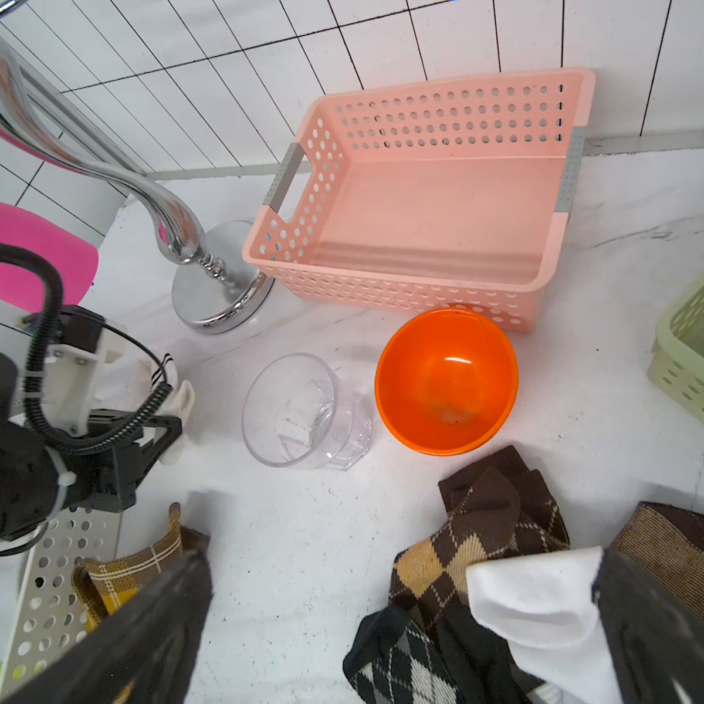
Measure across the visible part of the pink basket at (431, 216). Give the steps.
Physical size ≈ 22.1 cm
Edges: (396, 310), (432, 81)
Size in pixels = √((432 - 396)² + (310 - 81)²) = 232 px
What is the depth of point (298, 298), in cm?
46.0
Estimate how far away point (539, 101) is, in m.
0.369
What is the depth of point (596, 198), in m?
0.380
